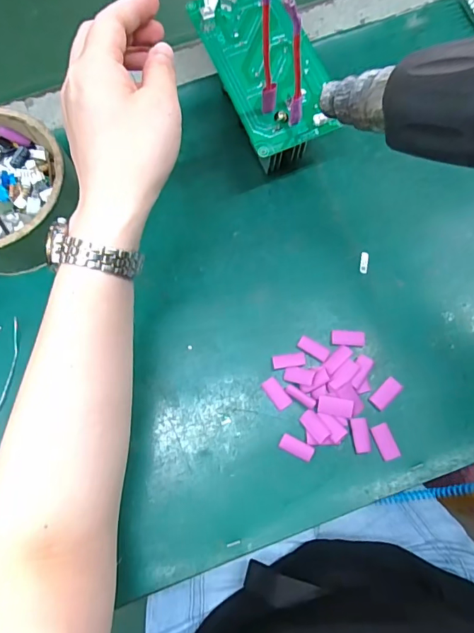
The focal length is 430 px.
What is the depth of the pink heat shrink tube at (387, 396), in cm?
32.9
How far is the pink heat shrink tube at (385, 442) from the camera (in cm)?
31.9
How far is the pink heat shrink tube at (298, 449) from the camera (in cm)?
32.0
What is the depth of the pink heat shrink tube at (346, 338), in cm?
34.0
